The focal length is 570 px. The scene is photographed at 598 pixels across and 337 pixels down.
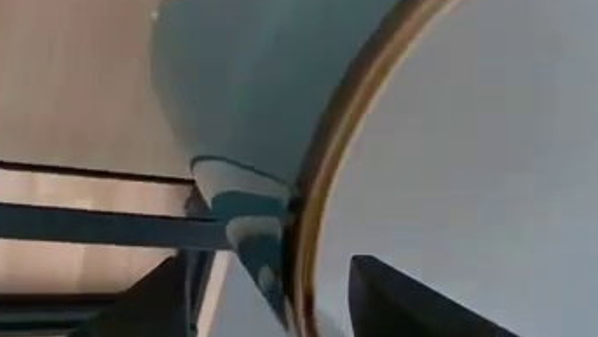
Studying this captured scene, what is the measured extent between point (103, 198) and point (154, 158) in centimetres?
2.2

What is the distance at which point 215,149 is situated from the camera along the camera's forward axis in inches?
4.89

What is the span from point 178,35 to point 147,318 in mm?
98

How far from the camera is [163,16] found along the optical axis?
16.8 centimetres

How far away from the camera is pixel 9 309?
32.3cm

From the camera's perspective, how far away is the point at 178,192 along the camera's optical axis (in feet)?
0.656

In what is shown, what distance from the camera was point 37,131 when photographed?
0.165 metres

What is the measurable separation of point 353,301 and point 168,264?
0.035 meters

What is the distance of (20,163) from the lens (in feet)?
0.545

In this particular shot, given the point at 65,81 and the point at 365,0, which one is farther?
the point at 65,81

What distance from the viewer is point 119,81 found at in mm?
171

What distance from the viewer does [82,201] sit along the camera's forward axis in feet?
0.600

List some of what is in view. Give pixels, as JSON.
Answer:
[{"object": "teal mug", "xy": [368, 124]}]

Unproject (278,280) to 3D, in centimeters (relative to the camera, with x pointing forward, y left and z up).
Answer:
(9.7, 0.4, -1.9)

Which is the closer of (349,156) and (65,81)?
(349,156)

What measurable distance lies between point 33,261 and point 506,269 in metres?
0.279

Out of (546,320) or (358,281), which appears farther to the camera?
(546,320)

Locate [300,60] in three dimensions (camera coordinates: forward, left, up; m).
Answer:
(0.099, 0.000, 0.019)
